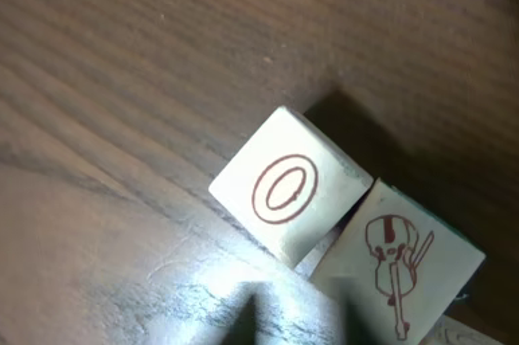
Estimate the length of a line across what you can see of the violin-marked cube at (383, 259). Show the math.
Real size ≈ 2.9 cm
Endpoints: (345, 230), (446, 307)
Size in the image = sqrt((446 - 345)^2 + (307 - 230)^2) = 127 px
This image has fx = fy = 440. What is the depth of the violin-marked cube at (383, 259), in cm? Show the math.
Depth = focal length * real size / size in the image = 440 * 2.9 / 127 = 10.0 cm
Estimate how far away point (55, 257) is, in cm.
15.4
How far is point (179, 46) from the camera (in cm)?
14.5
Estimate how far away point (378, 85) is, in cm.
13.2
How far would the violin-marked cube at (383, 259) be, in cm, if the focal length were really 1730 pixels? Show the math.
Depth = focal length * real size / size in the image = 1730 * 2.9 / 127 = 39.5 cm
